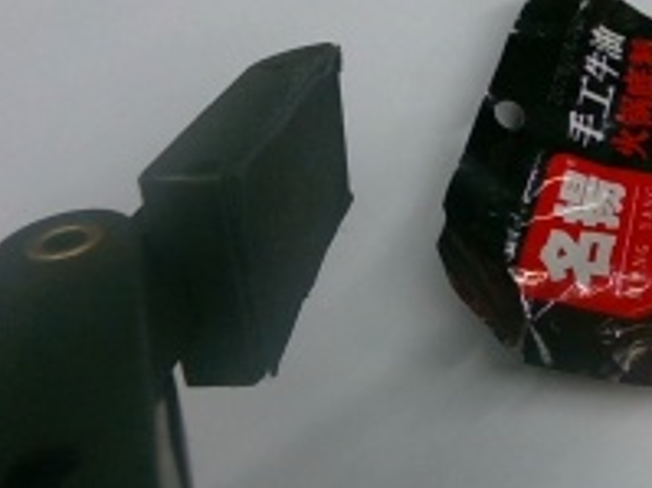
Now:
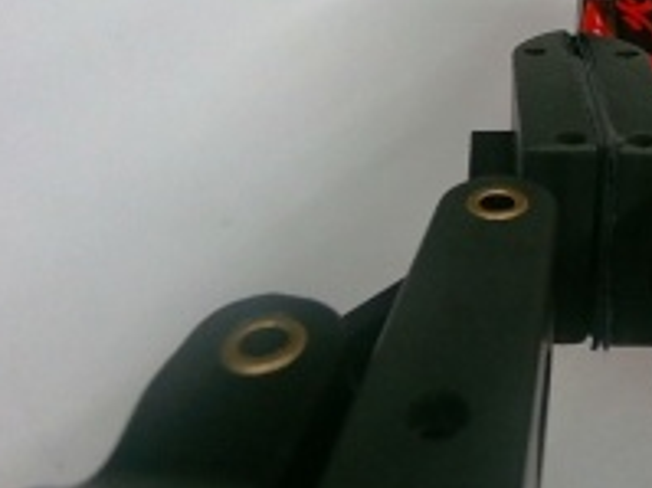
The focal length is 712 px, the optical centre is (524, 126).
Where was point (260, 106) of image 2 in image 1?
[374, 126]
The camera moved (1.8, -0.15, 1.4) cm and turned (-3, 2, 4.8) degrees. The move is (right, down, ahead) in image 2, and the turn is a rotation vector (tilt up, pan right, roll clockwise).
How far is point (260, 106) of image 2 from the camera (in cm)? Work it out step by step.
Match in image 1: (374, 126)
Lens distortion: small
With the camera's turn undone = (374, 126) rotated by (3, -2, -4.8) degrees = (347, 102)
Disparity in x = 347 - 260 = 87 px
Pixels from centre = 347 - 524 = -177 px
Depth = (focal length · move right - pixels from centre · move ahead) / disparity = (712 · 1.8 - (-177) · 1.4) / 87 = (1281.6 - (-247.8)) / 87 = 1529.4 / 87 = 17.6 cm
